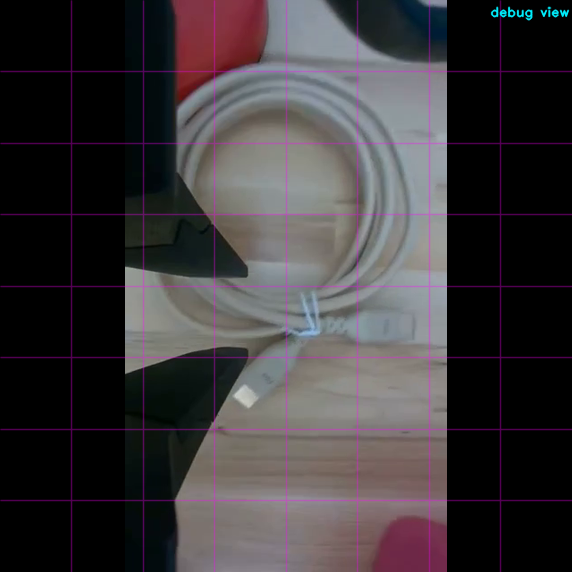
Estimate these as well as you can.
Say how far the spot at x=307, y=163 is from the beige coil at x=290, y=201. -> I get 1.1 in.
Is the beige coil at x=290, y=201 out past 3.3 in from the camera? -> yes
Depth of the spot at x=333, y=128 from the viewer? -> Somewhere near 7.0 in.
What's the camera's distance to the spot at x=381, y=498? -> Estimated at 6.6 in.
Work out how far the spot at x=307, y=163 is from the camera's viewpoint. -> That's 7.1 in.
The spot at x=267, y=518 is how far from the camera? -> Estimated at 6.5 in.
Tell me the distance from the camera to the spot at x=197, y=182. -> About 7.0 in from the camera.
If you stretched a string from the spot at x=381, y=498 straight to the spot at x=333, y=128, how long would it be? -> 8.8 in
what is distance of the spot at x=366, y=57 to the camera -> 7.4 in from the camera.
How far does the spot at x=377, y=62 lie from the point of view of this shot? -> The spot at x=377, y=62 sits about 7.4 in away.
